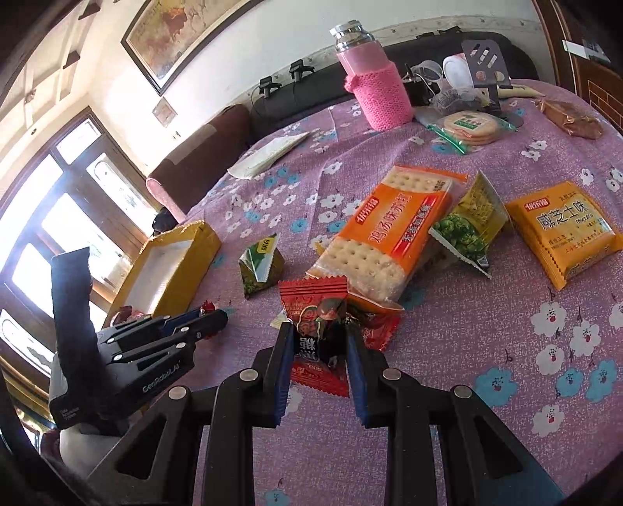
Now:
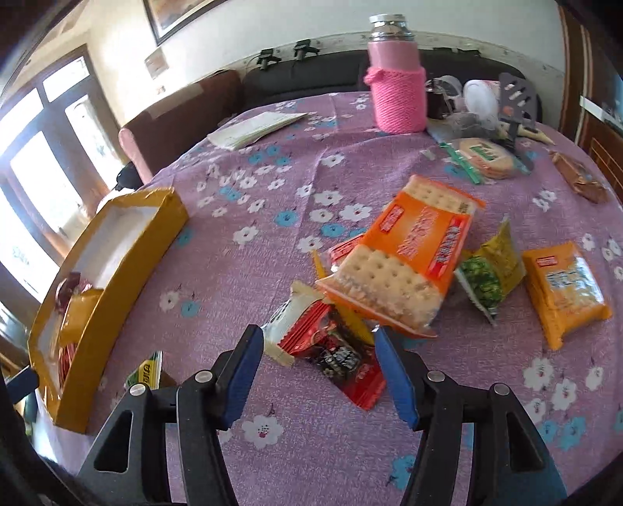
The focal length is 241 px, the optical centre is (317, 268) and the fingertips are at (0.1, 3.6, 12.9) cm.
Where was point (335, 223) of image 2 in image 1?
[339, 220]
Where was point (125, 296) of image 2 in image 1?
[173, 315]
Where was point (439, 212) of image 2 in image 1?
[412, 195]
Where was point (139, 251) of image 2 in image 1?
[180, 277]
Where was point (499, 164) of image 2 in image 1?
[482, 129]
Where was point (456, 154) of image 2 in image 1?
[443, 132]
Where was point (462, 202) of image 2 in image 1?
[438, 181]
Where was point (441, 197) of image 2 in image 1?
[417, 180]
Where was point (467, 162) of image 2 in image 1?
[453, 136]
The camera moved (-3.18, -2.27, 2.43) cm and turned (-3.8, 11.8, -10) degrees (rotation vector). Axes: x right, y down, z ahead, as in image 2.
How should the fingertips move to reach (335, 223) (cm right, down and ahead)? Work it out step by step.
In image 1: (339, 220)
Lens distortion: small
Without the rotation = (339, 220) rotated by (3.8, -11.8, 10) degrees = (299, 204)
Shift in x = 299 - 335 = -36 px
Pixels from centre = 299 - 317 = -18 px
Depth = (focal length * move right - pixels from centre * move ahead) / shift = (241 * (-3.18) - (-18) * 2.43) / (-36) = (-766.38 - (-43.74)) / (-36) = -722.64 / (-36) = 20.1 cm
Right of the camera = (x - centre x) * depth / focal length = (335 - 317) * 20.1 / 241 = 1.5 cm
Down from the camera = (y - centre y) * depth / focal length = (223 - 268) * 20.1 / 241 = -3.8 cm
From the fingertips = (right, down, depth) - fingertips = (1.5, -3.8, 20.1) - (0.1, 3.6, 12.9) = (1.4, -7.4, 7.2) cm
Would closing now pinch that exact spot? no
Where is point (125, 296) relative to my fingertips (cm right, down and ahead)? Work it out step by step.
In image 1: (173, 315)
Lens distortion: too large to triangulate
Estimated depth ≈ 18.1 cm
Right of the camera ≈ -19.0 cm
Down from the camera ≈ 2.7 cm
From the fingertips = (right, down, depth) - fingertips = (-19.0, 2.7, 18.1) - (0.1, 3.6, 12.9) = (-19.1, -0.9, 5.2) cm
Would closing now pinch that exact spot? no
